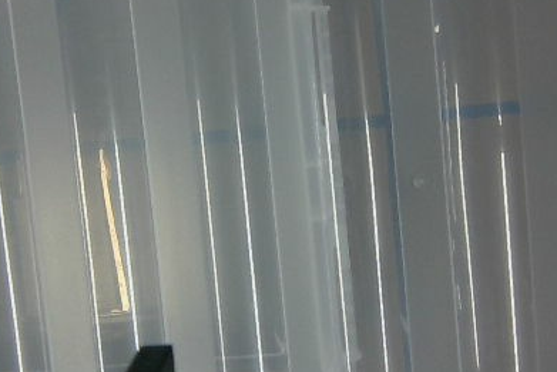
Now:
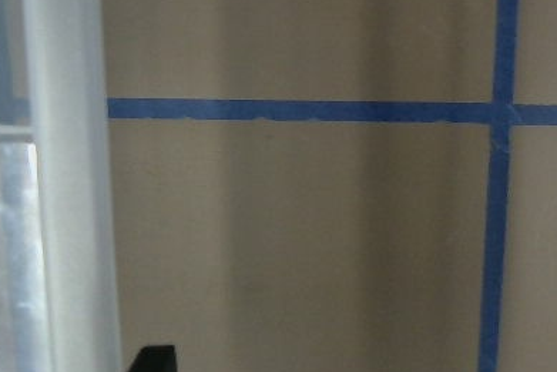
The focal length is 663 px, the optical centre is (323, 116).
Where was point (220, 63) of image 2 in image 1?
[525, 76]
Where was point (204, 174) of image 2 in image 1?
[519, 149]
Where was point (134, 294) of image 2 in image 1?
[477, 236]
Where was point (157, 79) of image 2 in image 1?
[486, 90]
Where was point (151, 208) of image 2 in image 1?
[486, 176]
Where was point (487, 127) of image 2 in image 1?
out of view
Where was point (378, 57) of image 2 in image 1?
out of view
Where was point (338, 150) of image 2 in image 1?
out of view
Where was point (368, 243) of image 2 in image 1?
out of view
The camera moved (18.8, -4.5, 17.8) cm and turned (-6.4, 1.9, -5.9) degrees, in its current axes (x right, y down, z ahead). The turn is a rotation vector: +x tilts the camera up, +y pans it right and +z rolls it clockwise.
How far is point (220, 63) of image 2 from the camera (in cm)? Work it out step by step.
Same point in image 1: (525, 76)
Lens distortion: small
Without the rotation = (525, 76) rotated by (6.4, -1.9, 5.9) degrees = (510, 22)
Parallax in x = 510 - 220 = 290 px
Pixels from centre = 510 - 323 = 187 px
Depth = (focal length · move right - pixels from centre · move ahead) / parallax = (663 · 18.8 - 187 · 17.8) / 290 = (12464.4 - 3328.6) / 290 = 9135.8 / 290 = 31.5 cm
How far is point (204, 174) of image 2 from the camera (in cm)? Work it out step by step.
Same point in image 1: (519, 149)
Lens distortion: small
Without the rotation = (519, 149) rotated by (6.4, -1.9, 5.9) degrees = (495, 94)
Parallax in x = 495 - 204 = 291 px
Pixels from centre = 495 - 323 = 172 px
Depth = (focal length · move right - pixels from centre · move ahead) / parallax = (663 · 18.8 - 172 · 17.8) / 291 = (12464.4 - 3061.6) / 291 = 9402.8 / 291 = 32.3 cm
